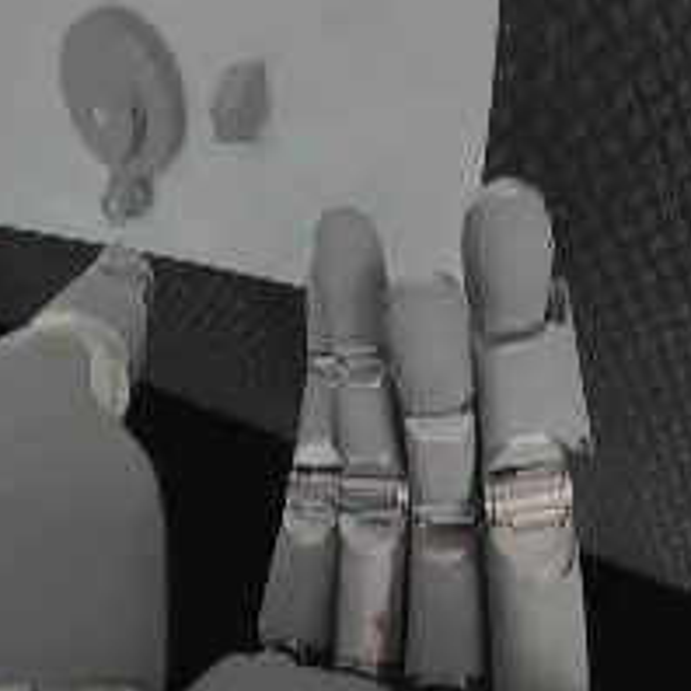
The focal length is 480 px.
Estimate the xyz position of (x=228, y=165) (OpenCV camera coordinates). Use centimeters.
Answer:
(-4.6, -6.0, 18.5)

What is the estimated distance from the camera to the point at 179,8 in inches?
5.72

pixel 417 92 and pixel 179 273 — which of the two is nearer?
pixel 417 92

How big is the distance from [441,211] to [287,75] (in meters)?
0.066

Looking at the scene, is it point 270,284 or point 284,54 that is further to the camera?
point 270,284

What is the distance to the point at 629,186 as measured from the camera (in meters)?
0.140

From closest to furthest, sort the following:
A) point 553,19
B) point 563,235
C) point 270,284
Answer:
point 553,19, point 563,235, point 270,284

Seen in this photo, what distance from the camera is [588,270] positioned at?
163 mm

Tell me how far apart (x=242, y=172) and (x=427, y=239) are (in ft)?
0.251

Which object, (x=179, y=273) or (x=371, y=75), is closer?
(x=371, y=75)

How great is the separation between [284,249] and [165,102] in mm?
71

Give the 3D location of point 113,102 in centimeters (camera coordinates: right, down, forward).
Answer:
(-8.8, -7.9, 16.1)

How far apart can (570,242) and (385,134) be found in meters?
0.072

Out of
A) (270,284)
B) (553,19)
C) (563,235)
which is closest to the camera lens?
(553,19)

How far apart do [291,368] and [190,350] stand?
0.249 ft

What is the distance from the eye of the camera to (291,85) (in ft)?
0.508

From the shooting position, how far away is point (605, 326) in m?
0.173

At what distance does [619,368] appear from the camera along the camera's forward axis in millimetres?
181

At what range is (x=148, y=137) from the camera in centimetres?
17.3

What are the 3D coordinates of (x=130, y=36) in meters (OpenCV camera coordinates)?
(-0.074, -0.092, 0.147)

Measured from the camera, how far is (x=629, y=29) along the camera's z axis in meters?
0.113

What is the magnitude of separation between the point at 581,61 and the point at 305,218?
0.367 ft

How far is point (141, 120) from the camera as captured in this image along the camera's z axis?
16.7 cm
